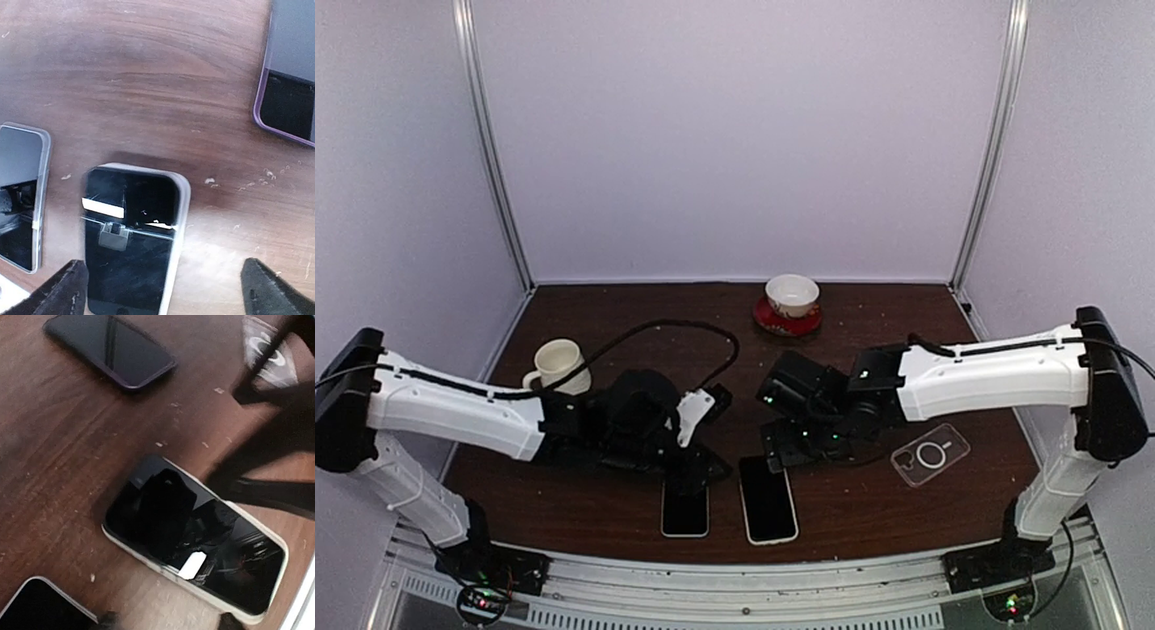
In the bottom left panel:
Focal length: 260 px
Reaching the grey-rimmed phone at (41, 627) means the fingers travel 8.5 centimetres left, 5.6 centimetres down and 2.9 centimetres forward.
